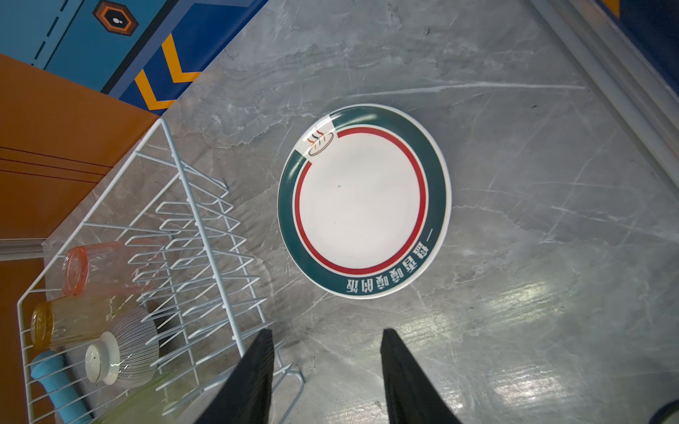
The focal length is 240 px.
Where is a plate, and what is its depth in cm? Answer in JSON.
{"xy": [364, 189], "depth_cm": 25.2}
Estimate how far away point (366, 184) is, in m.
0.25
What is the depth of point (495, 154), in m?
0.22
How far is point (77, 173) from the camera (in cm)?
54.7
